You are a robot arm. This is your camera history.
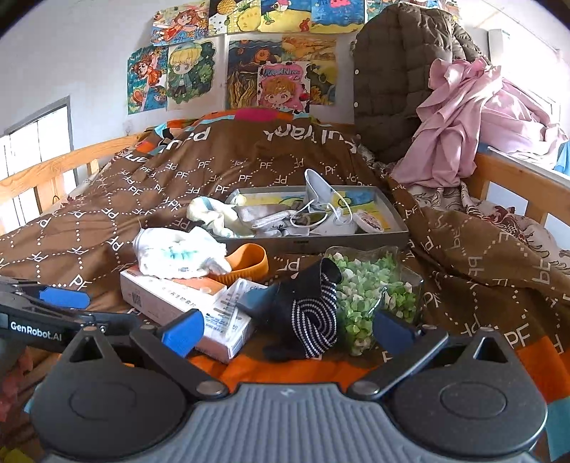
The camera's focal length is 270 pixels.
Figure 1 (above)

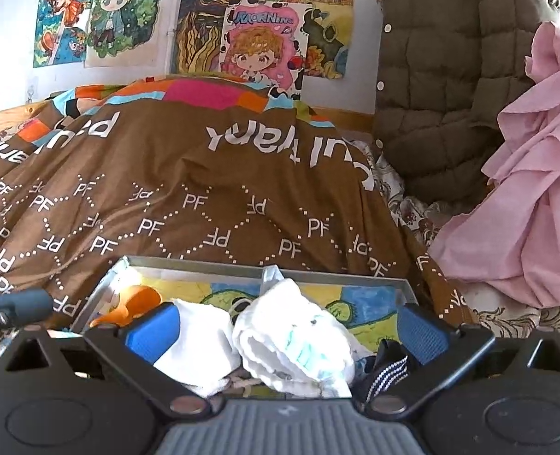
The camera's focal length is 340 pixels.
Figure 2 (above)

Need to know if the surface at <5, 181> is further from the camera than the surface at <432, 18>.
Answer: no
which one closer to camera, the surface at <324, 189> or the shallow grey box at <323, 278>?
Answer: shallow grey box at <323, 278>
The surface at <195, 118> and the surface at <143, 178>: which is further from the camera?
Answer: surface at <195, 118>
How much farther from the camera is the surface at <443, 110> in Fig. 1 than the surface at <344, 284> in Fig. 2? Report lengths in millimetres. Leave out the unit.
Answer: 82
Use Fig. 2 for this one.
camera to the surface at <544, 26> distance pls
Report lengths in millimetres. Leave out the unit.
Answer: 312
